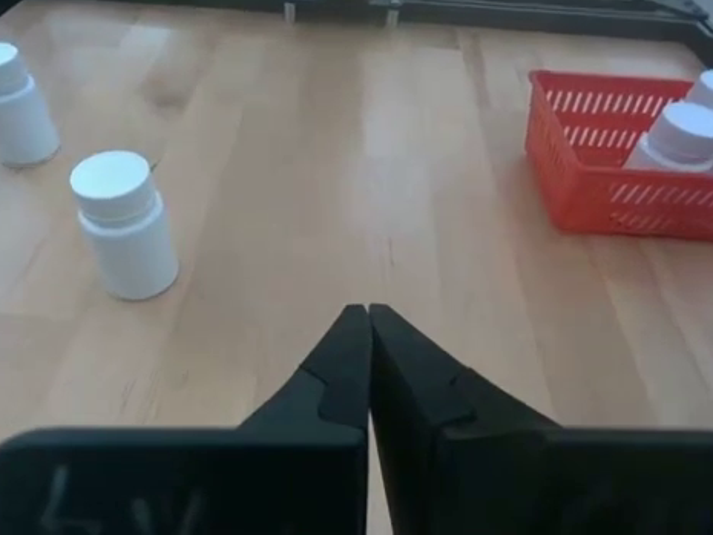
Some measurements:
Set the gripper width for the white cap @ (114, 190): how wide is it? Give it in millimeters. Just about 33 mm.
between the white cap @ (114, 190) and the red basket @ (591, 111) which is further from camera The red basket.
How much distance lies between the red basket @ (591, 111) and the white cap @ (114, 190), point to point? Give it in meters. Looks like 0.330 m.
